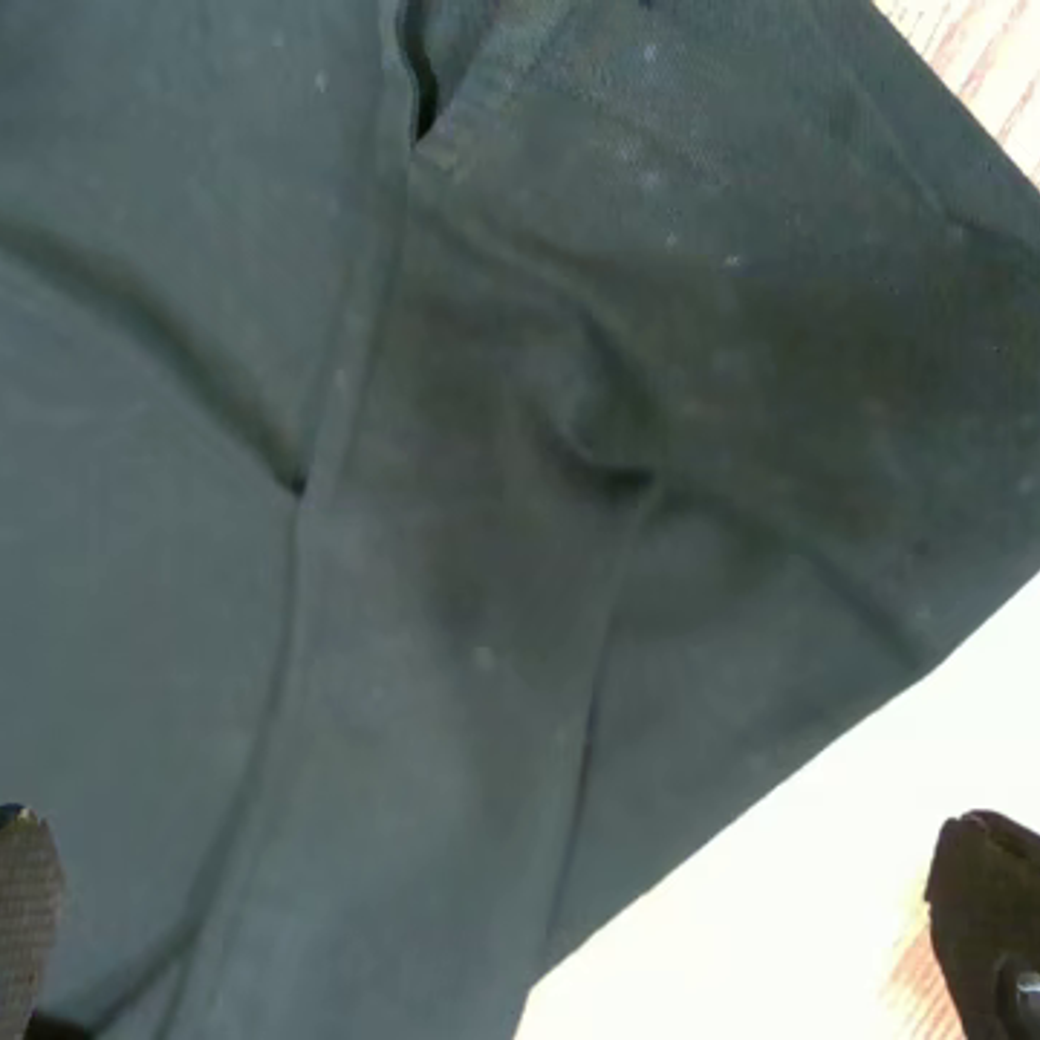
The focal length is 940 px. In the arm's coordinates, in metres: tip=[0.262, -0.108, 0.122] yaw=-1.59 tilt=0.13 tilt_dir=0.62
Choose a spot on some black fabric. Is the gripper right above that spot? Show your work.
Black fabric: pixel (322, 495)
Spot straight below the gripper: (540, 487)
Offset right in the picture: about -0.053 m
Offset up in the picture: about -0.003 m
Picture right, in the arm's axes = (cos(yaw), sin(yaw)) = (cos(-1.59), sin(-1.59)) = (-0.019, -1.000)
Picture up, in the arm's axes = (-sin(yaw), cos(yaw)) = (1.000, -0.019)
Move = offset right * picture right + offset up * picture up = -0.053 * (-0.019, -1.000) + (-0.003) * (1.000, -0.019) = (-0.002, 0.053) m
New position = tip + move = (0.262, -0.108) + (-0.002, 0.053) = (0.260, -0.055) m
Length of the move = sqrt((-0.002)^2 + 0.053^2) = 0.053 m
Lined up (within 0.02 m)? 0.053 >= 0.02, so no
